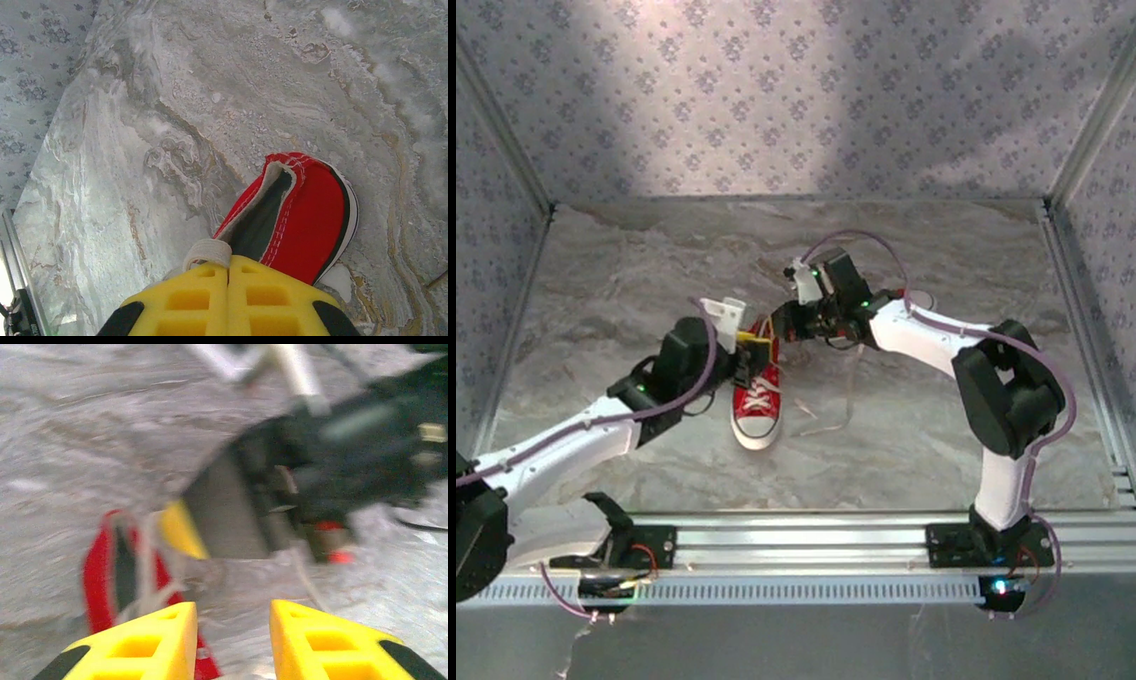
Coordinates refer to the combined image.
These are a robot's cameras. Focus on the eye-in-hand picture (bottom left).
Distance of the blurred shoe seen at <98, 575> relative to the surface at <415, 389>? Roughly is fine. 21 centimeters.
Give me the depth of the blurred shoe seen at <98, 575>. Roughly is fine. 20 centimeters.
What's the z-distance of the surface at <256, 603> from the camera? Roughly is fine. 27 centimeters.
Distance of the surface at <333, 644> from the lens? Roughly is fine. 7 centimeters.
